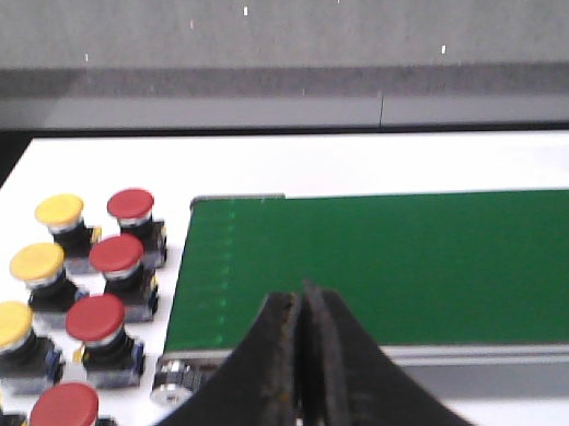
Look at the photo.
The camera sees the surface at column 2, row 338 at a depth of 354 mm.
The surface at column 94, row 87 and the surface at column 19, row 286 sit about 237 mm from each other.
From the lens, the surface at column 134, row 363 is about 395 mm away.
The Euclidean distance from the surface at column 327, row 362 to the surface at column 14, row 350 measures 342 mm.
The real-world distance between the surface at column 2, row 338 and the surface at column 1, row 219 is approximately 228 mm.
